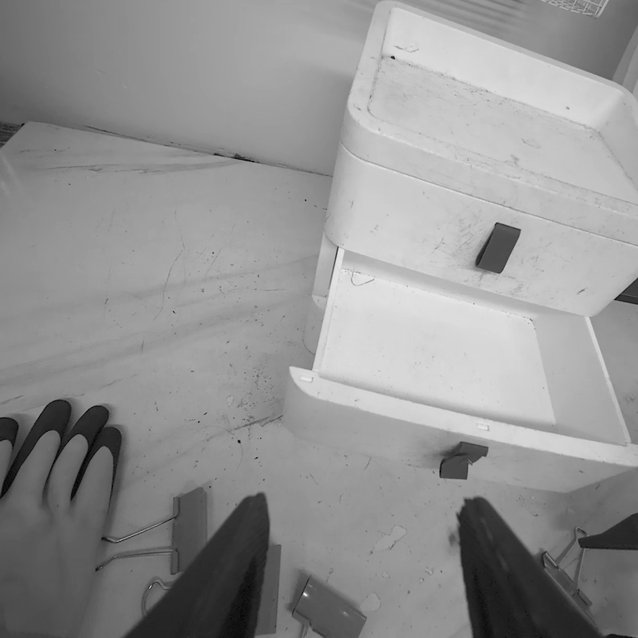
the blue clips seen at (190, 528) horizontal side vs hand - Left
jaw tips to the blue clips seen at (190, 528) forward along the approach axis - 0.118 meters
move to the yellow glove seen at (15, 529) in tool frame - Left 0.243 meters, down 0.147 meters, forward 0.094 meters
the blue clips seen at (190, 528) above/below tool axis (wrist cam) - Down 0.181 meters
